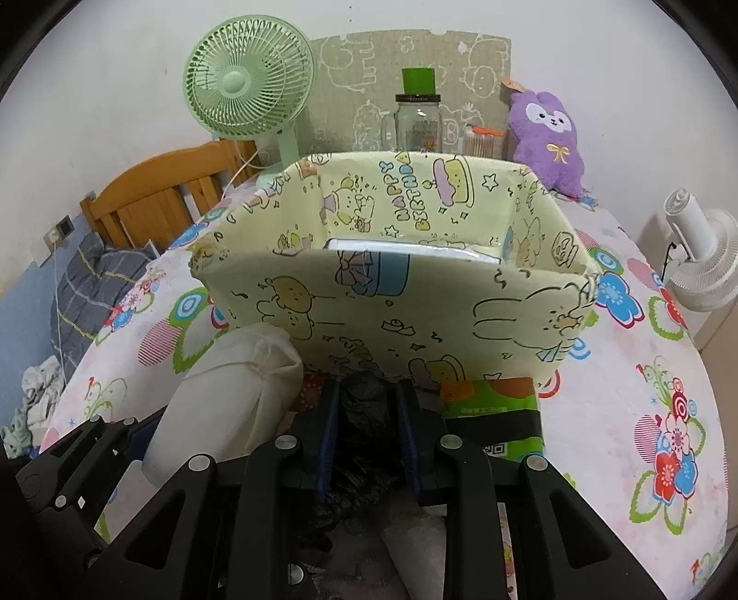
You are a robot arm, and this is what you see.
Which of the spot at pixel column 153, row 270 and the spot at pixel column 465, row 98 is at the front, depth-wise?
a) the spot at pixel column 465, row 98
b) the spot at pixel column 153, row 270

b

Along the viewing direction, how far away is the spot at pixel column 391, row 200?
a) 12 centimetres
b) 6 centimetres
c) 45 centimetres
d) 23 centimetres

d

How far back from the lens is the spot at pixel column 250, row 445?
a) 10 centimetres
b) 48 centimetres
c) 22 centimetres

a

In terms of distance from the camera, does the spot at pixel column 446, row 294 exceed the spot at pixel column 568, row 169?
a) No
b) Yes

a

